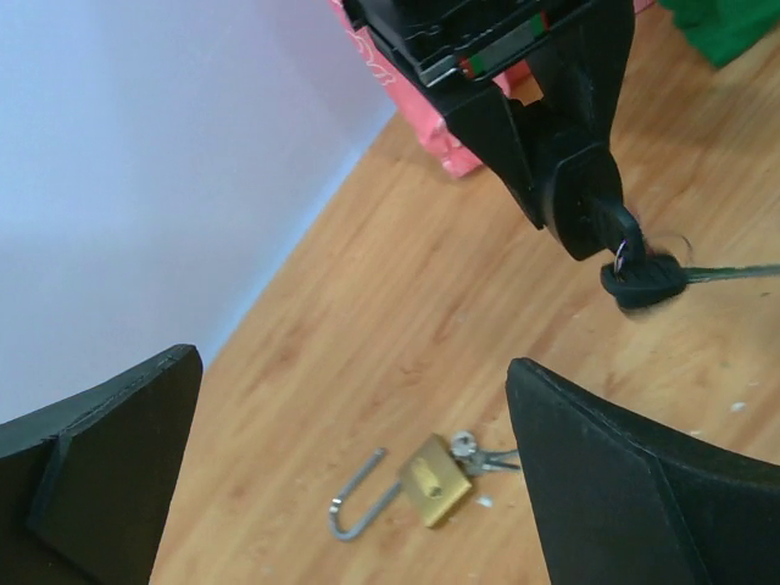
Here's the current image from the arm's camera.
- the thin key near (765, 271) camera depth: 31cm
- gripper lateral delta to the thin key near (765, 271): right by 24cm
